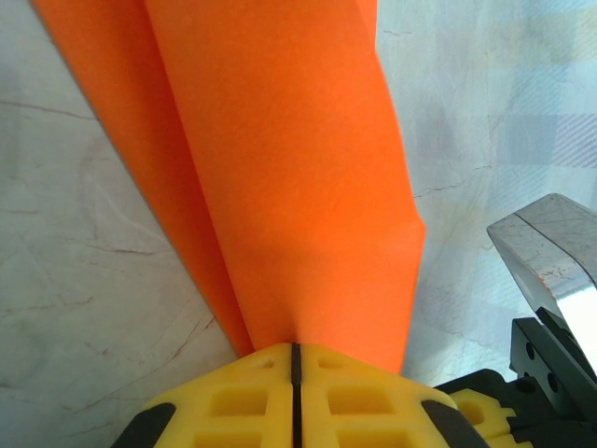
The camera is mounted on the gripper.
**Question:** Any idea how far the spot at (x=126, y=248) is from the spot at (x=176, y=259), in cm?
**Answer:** roughly 1.0 cm

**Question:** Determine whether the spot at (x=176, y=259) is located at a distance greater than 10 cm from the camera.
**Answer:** no

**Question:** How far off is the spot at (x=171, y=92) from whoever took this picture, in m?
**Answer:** Somewhere near 0.067 m.

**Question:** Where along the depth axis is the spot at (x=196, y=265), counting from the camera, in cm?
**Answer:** I'd say 7.6 cm.

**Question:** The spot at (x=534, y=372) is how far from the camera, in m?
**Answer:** Roughly 0.139 m from the viewpoint.

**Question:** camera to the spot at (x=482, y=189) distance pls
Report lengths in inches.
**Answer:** Its depth is about 7.6 in.

